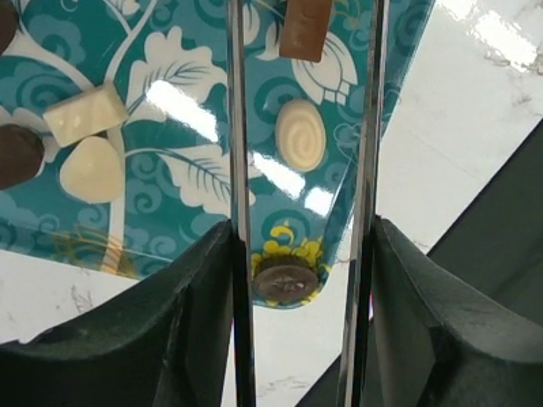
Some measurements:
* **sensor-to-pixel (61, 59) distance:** 10.4 in.
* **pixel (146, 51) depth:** 10.4 in.
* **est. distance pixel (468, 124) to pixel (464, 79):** 1.0 in.
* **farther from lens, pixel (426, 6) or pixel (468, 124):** Pixel (468, 124).
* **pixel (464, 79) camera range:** 11.0 in.
